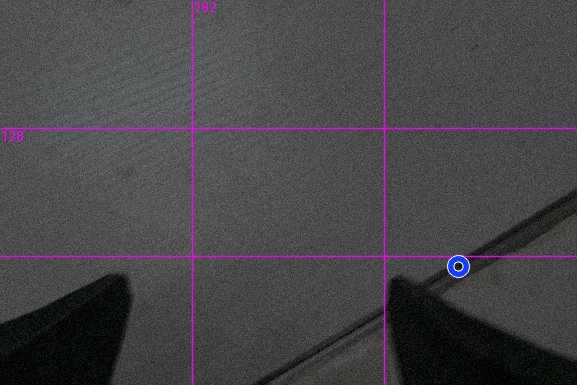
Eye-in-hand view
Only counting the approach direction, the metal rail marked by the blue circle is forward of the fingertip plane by 0.08m.
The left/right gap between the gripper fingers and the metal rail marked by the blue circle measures 0.12m to the right.
